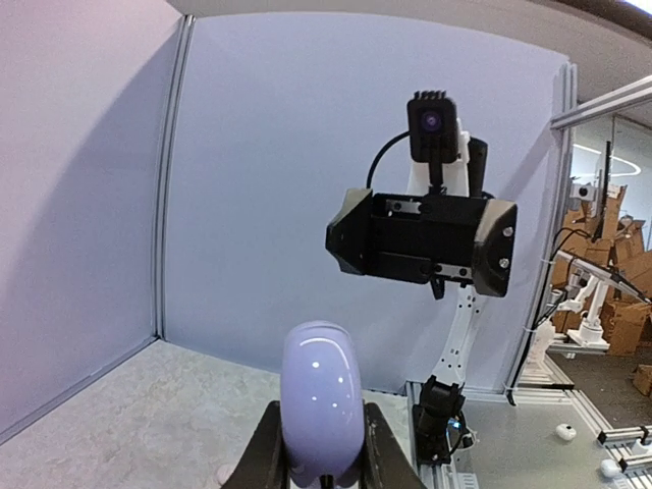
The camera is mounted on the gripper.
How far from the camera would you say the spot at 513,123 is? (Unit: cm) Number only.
71.8
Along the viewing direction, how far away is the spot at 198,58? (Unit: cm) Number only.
83.0
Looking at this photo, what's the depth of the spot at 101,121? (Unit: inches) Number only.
24.4
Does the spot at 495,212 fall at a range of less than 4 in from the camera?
no
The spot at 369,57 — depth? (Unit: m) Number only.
0.757
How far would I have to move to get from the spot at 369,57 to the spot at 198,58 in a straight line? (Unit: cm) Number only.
46.7
